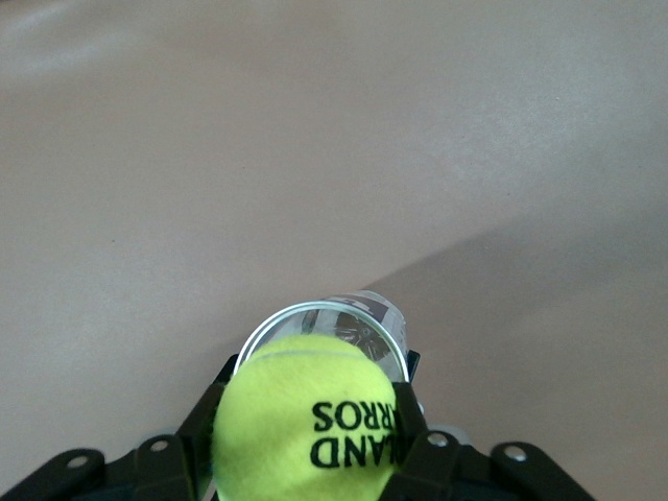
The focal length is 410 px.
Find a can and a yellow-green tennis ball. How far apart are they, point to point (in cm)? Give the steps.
Can: pixel (360, 317), depth ≈ 16.2 cm
Yellow-green tennis ball: pixel (305, 422), depth ≈ 11.3 cm
Offset across the image ≈ 2.8 cm
Depth offset = 16.2 - 11.3 = 4.9 cm
Total distance = √(offset across the image² + depth offset²) = √(2.8² + 4.9²) = 5.6 cm
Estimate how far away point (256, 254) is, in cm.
36.9
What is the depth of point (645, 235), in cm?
34.2
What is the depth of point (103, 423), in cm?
38.4
